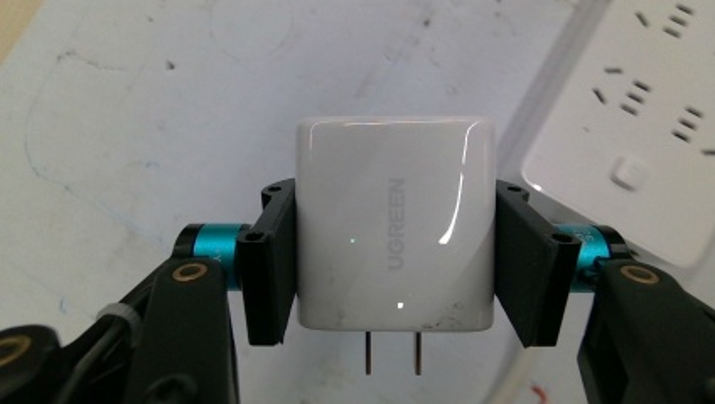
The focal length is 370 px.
Query: Tell me if the white UGREEN charger at [393, 223] is nearer to the camera than 20 centimeters.
Result: yes
Query: Distance between the spot at [449, 340] and the spot at [36, 318] please
No need to be exact.
Result: 22 centimeters
Query: For my depth test, please say which of the spot at [493, 71] and the spot at [604, 41] is the farther object.
Result: the spot at [493, 71]
Query: Depth estimate for the spot at [623, 22], please. No need to be exact.
Result: 17 centimeters
Query: Depth estimate for the spot at [36, 318], please. No need to be exact.
Result: 20 centimeters
Query: From the camera's viewpoint, is the spot at [449, 340] closer in than the spot at [174, 278]?
Result: no
